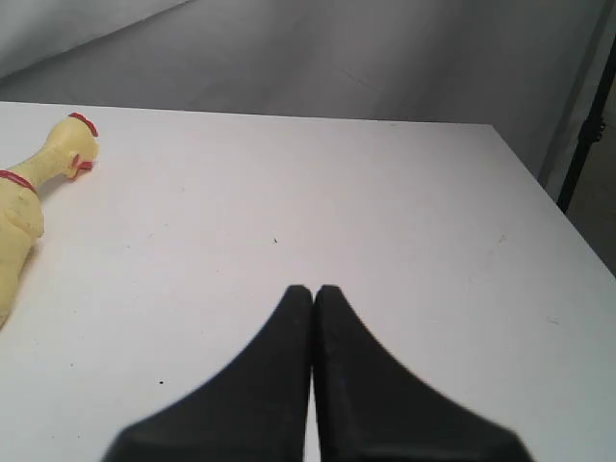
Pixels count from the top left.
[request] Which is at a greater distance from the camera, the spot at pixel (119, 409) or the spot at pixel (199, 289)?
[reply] The spot at pixel (199, 289)
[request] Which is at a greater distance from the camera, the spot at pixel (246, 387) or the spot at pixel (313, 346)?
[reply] The spot at pixel (313, 346)
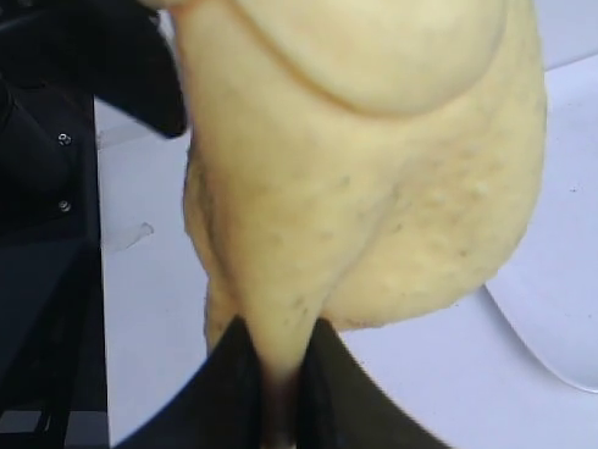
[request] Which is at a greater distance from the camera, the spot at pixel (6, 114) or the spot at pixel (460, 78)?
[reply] The spot at pixel (6, 114)
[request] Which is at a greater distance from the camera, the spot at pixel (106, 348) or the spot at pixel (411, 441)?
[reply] The spot at pixel (106, 348)
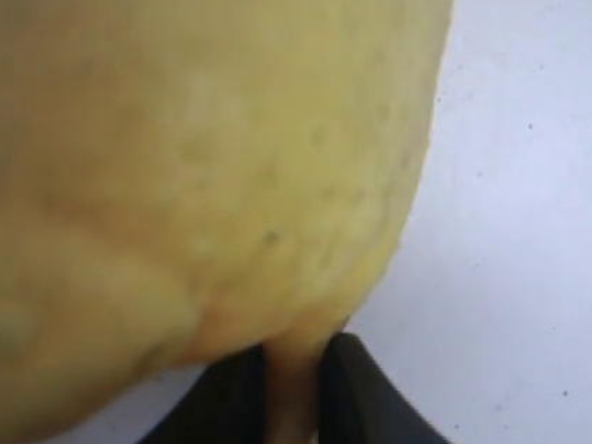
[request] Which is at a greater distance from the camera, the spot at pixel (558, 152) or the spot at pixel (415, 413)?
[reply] The spot at pixel (558, 152)
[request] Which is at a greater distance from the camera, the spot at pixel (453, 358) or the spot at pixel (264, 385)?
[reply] The spot at pixel (453, 358)
